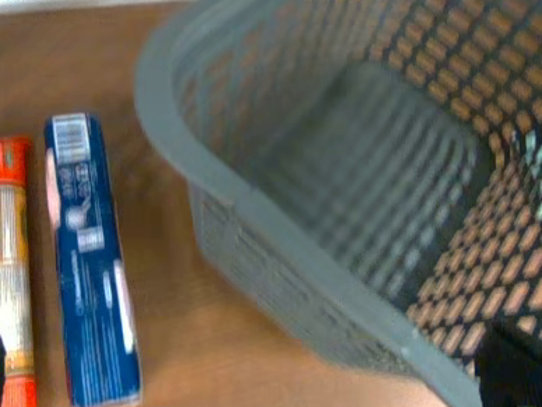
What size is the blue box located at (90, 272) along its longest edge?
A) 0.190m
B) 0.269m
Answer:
B)
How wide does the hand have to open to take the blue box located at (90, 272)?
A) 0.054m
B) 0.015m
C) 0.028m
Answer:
A)
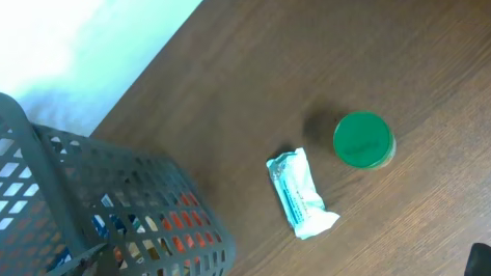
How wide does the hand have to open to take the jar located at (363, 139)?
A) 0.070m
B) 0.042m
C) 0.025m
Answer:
A)
